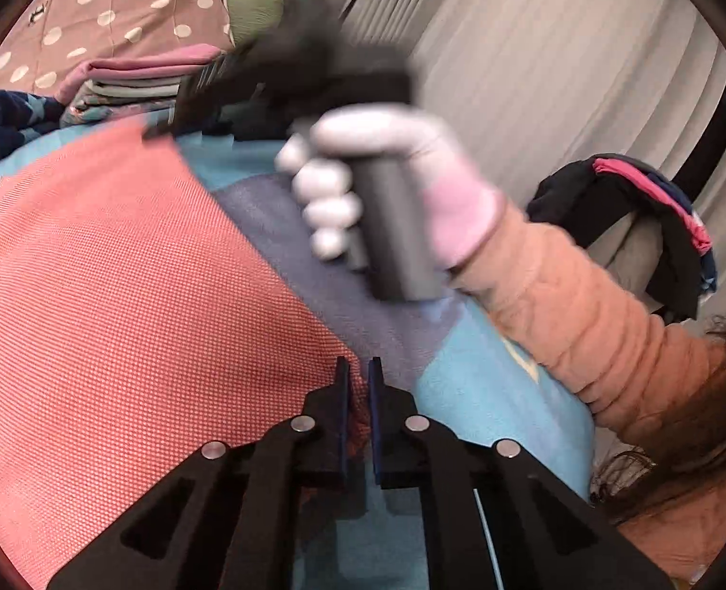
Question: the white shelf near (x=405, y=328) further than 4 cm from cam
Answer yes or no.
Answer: This photo doesn't show any white shelf.

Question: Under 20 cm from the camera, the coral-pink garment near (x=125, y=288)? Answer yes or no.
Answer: yes

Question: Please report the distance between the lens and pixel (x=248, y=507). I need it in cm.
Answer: The camera is 4.4 cm from pixel (x=248, y=507).

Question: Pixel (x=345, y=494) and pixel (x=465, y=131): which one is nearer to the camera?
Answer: Closer: pixel (x=345, y=494)

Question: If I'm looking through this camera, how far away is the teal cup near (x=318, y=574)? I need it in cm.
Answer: I can't find the teal cup in this picture.

